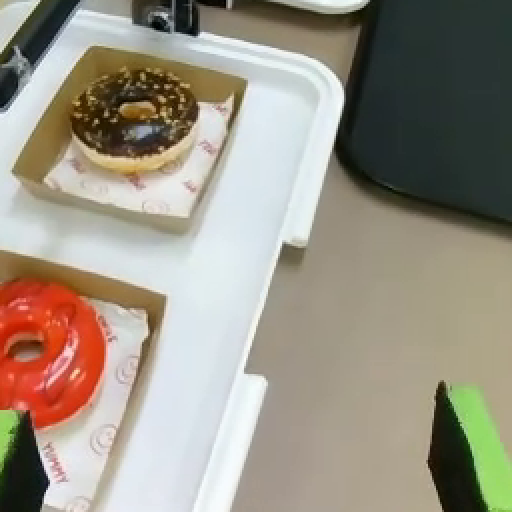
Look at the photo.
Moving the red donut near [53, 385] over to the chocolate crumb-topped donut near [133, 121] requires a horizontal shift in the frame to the right.
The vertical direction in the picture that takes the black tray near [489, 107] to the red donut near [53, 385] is down.
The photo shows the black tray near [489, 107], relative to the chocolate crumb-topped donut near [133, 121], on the right.
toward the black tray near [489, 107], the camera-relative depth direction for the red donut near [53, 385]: farther
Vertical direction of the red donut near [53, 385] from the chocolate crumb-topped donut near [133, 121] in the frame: down
